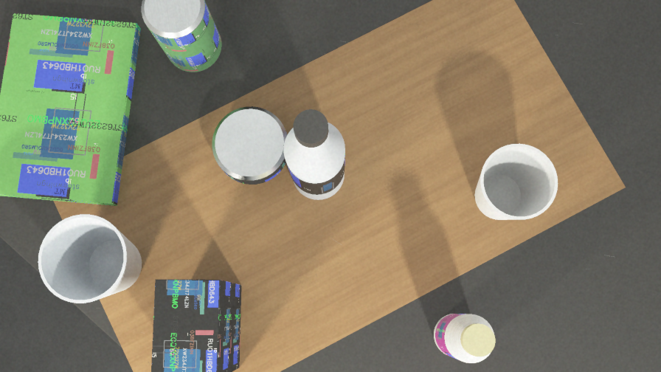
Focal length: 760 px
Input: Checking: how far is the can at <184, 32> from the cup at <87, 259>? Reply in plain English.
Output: Roughly 11 in.
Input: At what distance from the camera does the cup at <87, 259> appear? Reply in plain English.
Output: 34 in, roughly.
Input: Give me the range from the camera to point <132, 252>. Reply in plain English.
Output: It's about 32 in away.
